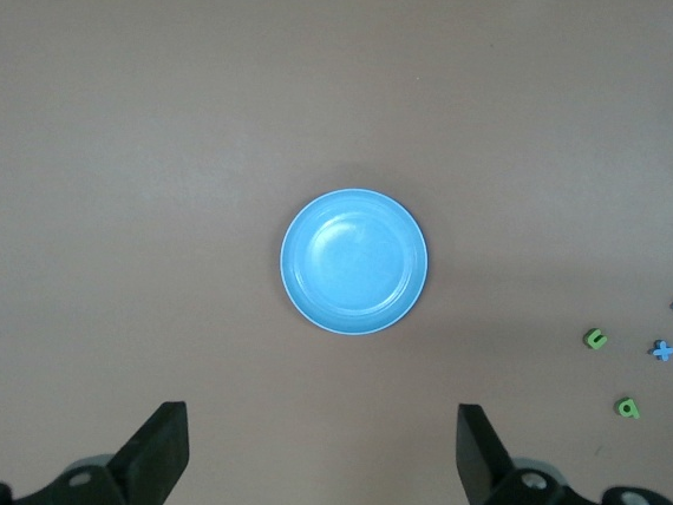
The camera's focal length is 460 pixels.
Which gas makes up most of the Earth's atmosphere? Nitrogen
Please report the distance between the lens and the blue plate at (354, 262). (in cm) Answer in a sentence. In camera coordinates, the blue plate at (354, 262) has a depth of 64.4 cm.
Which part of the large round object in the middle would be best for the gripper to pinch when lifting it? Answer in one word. Rim
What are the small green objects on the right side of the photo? Toy letters
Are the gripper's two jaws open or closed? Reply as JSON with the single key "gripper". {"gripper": "open"}
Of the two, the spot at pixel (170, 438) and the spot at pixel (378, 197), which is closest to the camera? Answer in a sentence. Between the spot at pixel (170, 438) and the spot at pixel (378, 197), the one that comes first in depth is the spot at pixel (170, 438).
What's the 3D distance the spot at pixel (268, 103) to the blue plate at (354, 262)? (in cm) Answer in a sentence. The vector from the spot at pixel (268, 103) to the blue plate at (354, 262) has a length of 25.1 cm.
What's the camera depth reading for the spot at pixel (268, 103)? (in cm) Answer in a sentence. By my estimate, the spot at pixel (268, 103) is 63.6 cm from the camera.
